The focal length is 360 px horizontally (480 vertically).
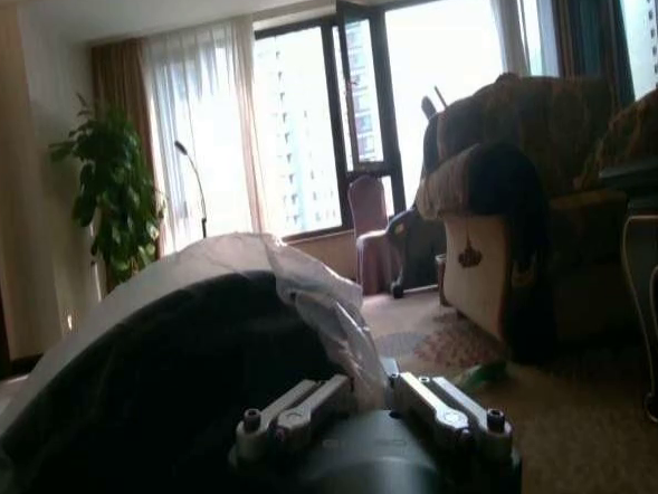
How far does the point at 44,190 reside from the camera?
303.8 cm

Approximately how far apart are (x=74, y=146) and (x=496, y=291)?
3.338m

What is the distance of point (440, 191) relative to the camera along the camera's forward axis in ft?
5.228

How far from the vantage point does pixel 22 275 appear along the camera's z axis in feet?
9.955

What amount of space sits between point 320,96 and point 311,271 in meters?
4.066

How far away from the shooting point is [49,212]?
307.2cm

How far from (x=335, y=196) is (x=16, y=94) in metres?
2.856

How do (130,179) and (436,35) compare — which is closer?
(130,179)

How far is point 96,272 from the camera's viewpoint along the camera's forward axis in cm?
350.4

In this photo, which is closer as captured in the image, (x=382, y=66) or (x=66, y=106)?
(x=66, y=106)

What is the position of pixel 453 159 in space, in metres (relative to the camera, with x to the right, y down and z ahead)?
(0.530, -0.281, 1.537)

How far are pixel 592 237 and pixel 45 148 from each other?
383.1 cm

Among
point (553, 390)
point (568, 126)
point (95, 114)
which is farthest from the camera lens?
point (95, 114)

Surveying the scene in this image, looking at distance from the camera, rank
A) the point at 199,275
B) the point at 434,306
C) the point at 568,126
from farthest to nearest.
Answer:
the point at 434,306, the point at 568,126, the point at 199,275

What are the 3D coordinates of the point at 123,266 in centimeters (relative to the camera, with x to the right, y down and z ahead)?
(-174.7, 12.5, 314.2)

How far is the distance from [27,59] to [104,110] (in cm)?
56.4

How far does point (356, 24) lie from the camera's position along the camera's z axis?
13.111 ft

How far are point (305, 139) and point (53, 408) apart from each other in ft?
13.212

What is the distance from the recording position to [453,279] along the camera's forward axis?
78.45 inches

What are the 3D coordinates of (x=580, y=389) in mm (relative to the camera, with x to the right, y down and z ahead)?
(787, 334, 1100)

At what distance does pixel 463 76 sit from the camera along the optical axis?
3.973m

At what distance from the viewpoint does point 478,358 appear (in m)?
1.487

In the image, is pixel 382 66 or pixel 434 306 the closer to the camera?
pixel 434 306
